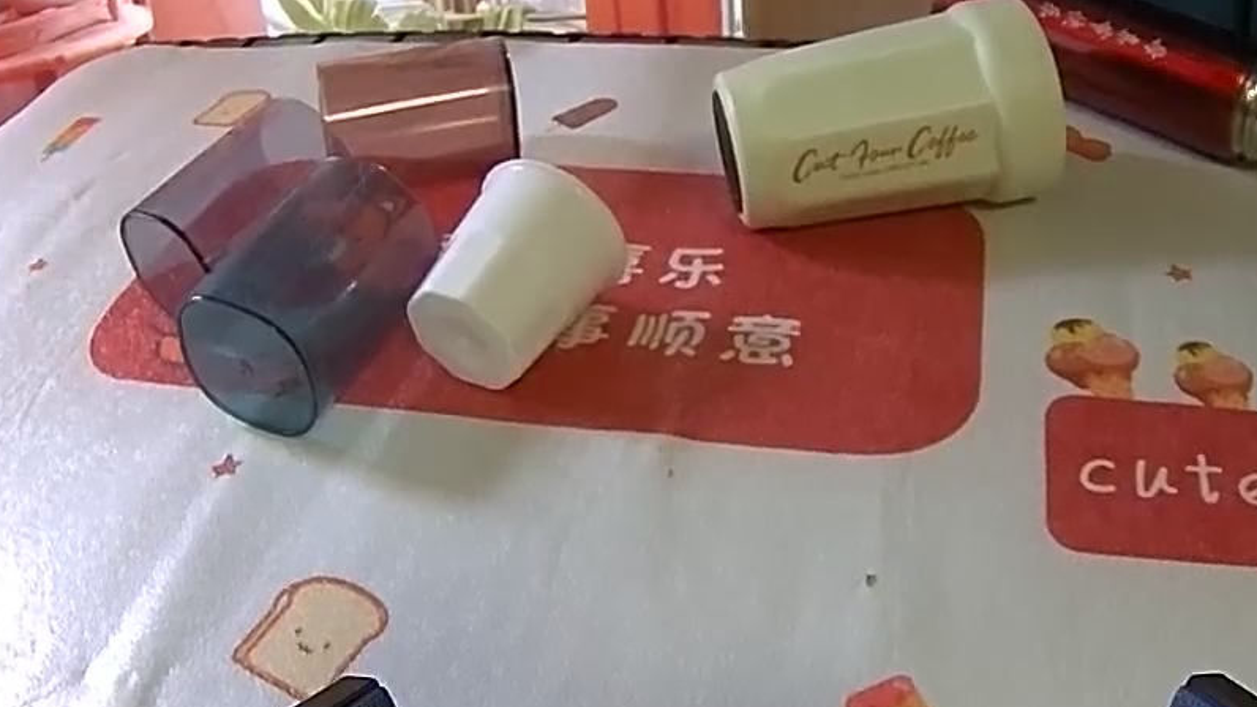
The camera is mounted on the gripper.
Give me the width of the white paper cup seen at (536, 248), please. 53 millimeters
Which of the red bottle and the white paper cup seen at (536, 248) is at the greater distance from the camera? The red bottle
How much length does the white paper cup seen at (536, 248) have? 82 millimeters
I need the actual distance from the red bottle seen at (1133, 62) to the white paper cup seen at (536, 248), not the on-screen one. 304 millimeters
